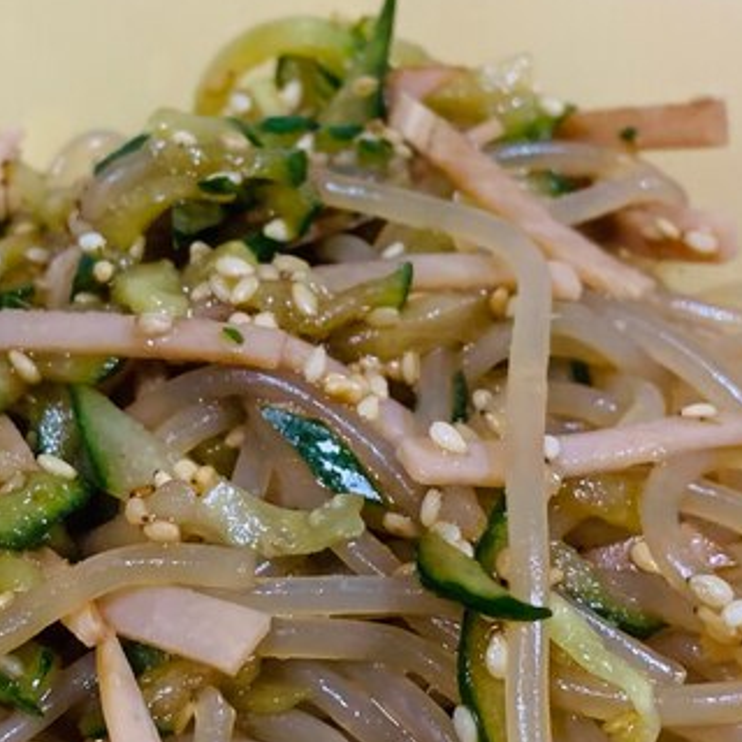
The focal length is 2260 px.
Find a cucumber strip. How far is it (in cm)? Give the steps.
Position in the image: (258, 520)
Edge pixels: (147, 504), (360, 532)
Span in pixels = √((360 - 147)² + (532 - 504)²) = 215 px
Physical span ≈ 1.8 cm
Depth = focal length · physical span / span in pixels = 2260 · 1.8 / 215 = 18.9 cm
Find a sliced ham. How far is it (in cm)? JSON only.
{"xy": [594, 448], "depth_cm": 19.1}
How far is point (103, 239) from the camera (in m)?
0.21
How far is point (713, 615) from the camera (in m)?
0.19
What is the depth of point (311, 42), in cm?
23.6
